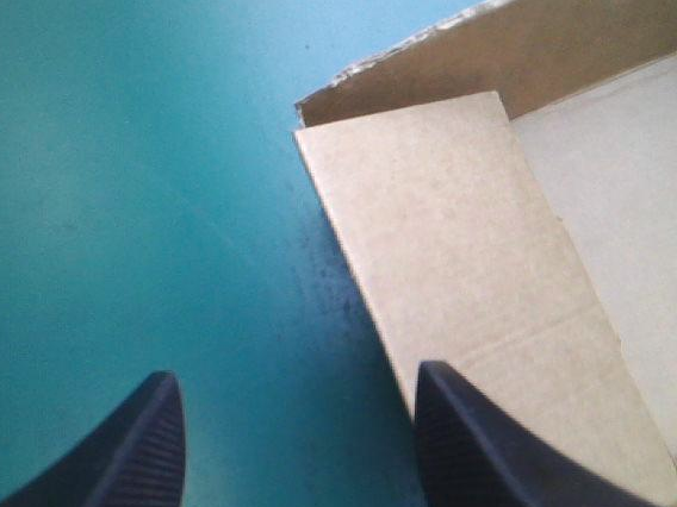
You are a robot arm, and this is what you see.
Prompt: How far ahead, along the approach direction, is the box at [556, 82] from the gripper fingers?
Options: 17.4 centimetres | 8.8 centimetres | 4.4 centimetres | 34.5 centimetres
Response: 17.4 centimetres

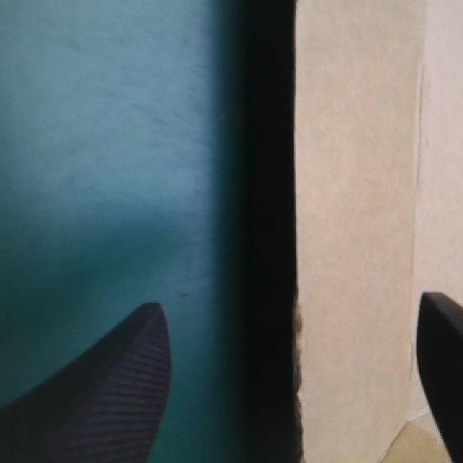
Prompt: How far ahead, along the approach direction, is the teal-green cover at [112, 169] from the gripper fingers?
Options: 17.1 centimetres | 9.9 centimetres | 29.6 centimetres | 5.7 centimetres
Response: 5.7 centimetres

